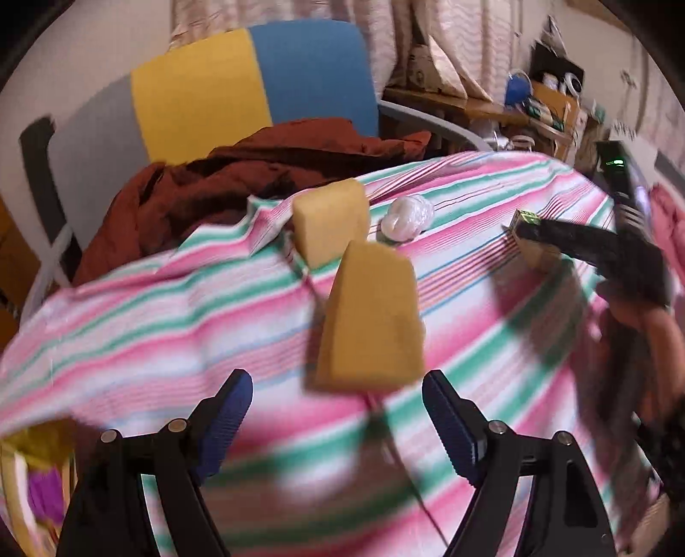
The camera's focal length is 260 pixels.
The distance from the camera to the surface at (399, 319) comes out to 0.132 metres.
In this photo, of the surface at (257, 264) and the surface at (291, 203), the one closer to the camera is the surface at (291, 203).
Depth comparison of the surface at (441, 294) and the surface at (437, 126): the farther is the surface at (437, 126).
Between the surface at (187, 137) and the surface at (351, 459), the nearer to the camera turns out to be the surface at (351, 459).
